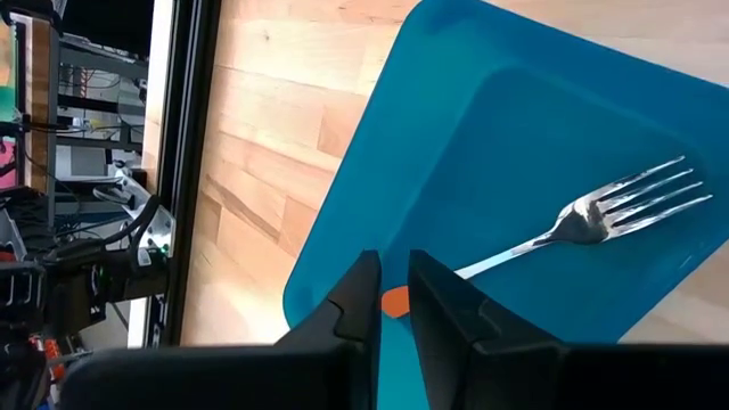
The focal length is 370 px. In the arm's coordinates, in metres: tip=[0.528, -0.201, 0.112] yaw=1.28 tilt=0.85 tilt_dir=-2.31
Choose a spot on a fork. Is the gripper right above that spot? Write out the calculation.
Fork: pixel (616, 205)
Where the gripper would land: (540, 238)
Gap right in the image ~ 0.031 m
Gap up in the image ~ 0.018 m
Image right, in the arm's axes = (cos(yaw), sin(yaw)) = (cos(1.28), sin(1.28)) = (0.287, 0.958)
Image up, in the arm's axes = (-sin(yaw), cos(yaw)) = (-0.958, 0.287)
Move = gap right * image right + gap up * image up = 0.031 * (0.287, 0.958) + 0.018 * (-0.958, 0.287) = (-0.008, 0.035) m
New position = tip + move = (0.528, -0.201) + (-0.008, 0.035) = (0.520, -0.166) m
Distance to move = sqrt((-0.008)**2 + 0.035**2) = 0.036 m
Lined up (within 0.02 m)? 0.036 >= 0.02, so no
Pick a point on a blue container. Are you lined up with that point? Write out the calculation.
Blue container: pixel (478, 136)
Where the gripper would land: (540, 238)
Gap right in the image ~ -0.032 m
Gap up in the image ~ 0.054 m
Image right, in the arm's axes = (cos(yaw), sin(yaw)) = (cos(1.28), sin(1.28)) = (0.287, 0.958)
Image up, in the arm's axes = (-sin(yaw), cos(yaw)) = (-0.958, 0.287)
Move = gap right * image right + gap up * image up = -0.032 * (0.287, 0.958) + 0.054 * (-0.958, 0.287) = (-0.061, -0.015) m
New position = tip + move = (0.528, -0.201) + (-0.061, -0.015) = (0.467, -0.216) m
Distance to move = sqrt((-0.061)**2 + (-0.015)**2) = 0.063 m
Lined up (within 0.02 m)? 0.063 >= 0.02, so no
